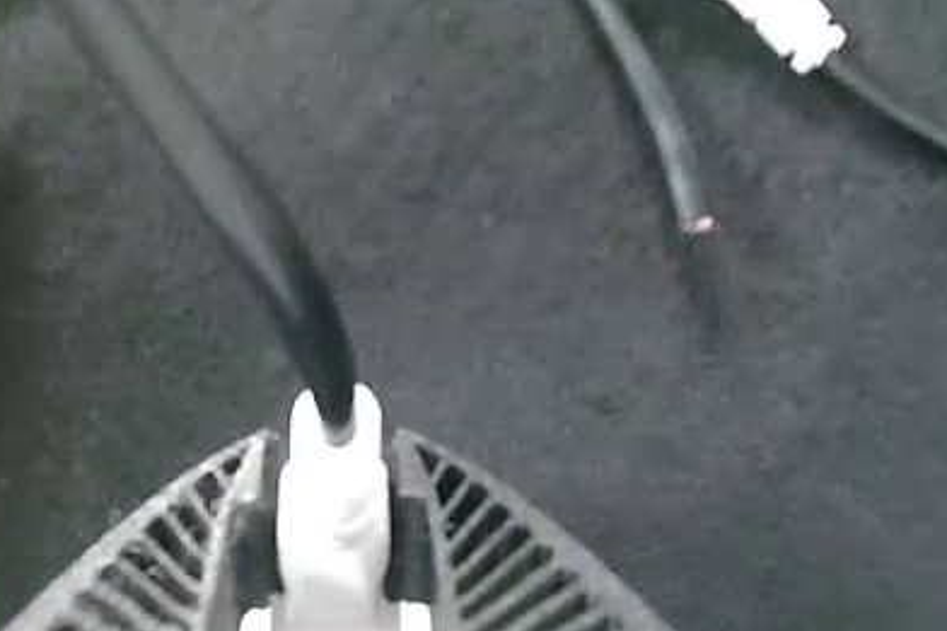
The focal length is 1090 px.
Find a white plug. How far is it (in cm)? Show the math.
Location: (337, 620)
Opposite edges: (276, 530), (390, 530)
Span in the image = 390 - 276 = 114 px
Real span ~ 1.2 cm
Depth = focal length * real span / span in the image = 1090 * 1.2 / 114 = 11.5 cm
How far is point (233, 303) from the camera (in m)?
0.178
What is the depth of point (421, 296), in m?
0.170
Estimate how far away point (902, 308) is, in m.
0.153
